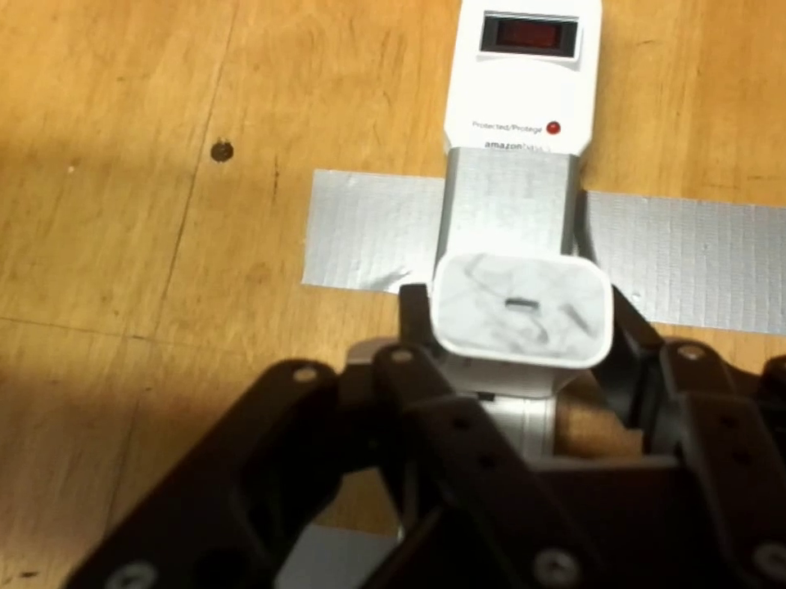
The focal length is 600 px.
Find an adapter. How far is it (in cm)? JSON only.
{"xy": [523, 98], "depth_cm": 20.4}
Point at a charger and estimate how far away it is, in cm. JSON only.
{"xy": [540, 323], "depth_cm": 13.9}
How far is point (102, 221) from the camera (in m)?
0.242
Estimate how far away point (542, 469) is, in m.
0.091
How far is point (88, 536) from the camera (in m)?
0.214
